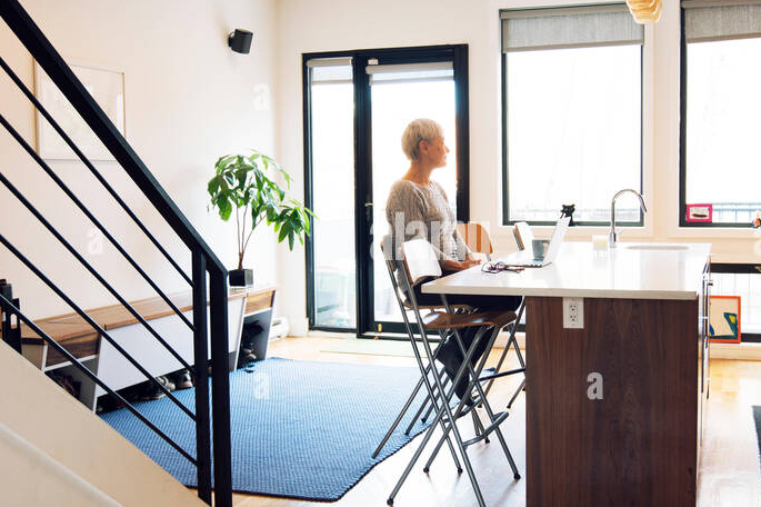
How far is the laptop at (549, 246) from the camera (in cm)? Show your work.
Endpoints: (507, 262), (569, 218)
Physical size ≈ 34.5 cm
Apparent size = √((569 - 507)² + (262 - 218)²) = 76 px
Focal length ≈ 940 px
Distance from the camera = focal length · physical size / apparent size = 940 · 34.5 / 76 = 426.7 cm
